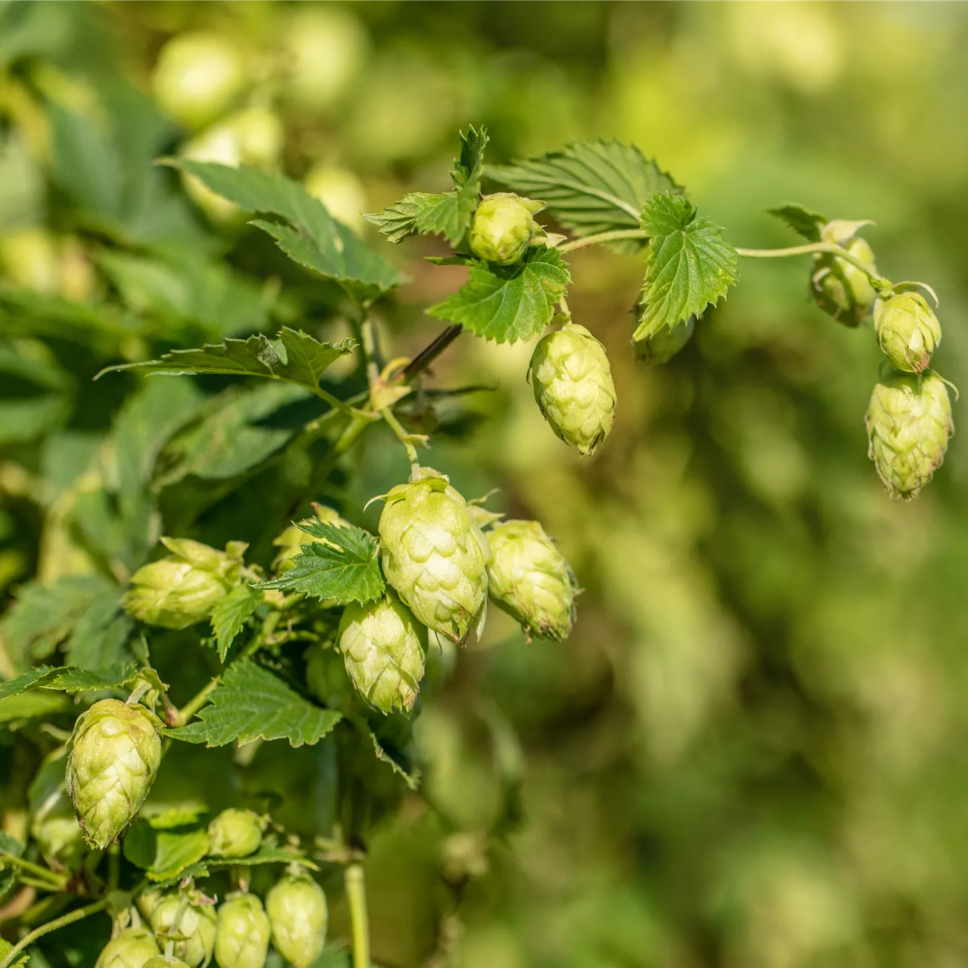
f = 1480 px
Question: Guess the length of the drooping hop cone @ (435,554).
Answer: 3.3 cm.

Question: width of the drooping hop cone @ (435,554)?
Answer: 2.1 cm.

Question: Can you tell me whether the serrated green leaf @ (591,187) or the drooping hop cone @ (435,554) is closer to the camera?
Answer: The drooping hop cone.

